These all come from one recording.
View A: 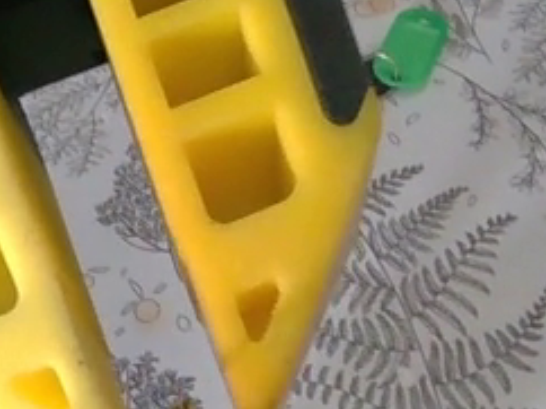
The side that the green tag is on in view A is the right.
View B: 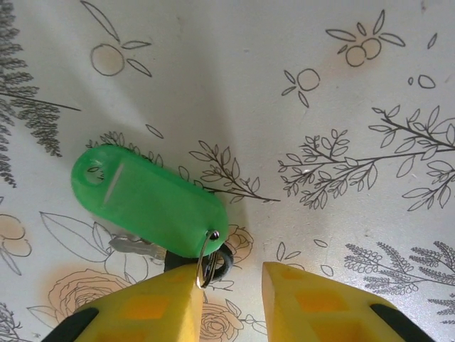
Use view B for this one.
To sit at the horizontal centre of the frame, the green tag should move right.
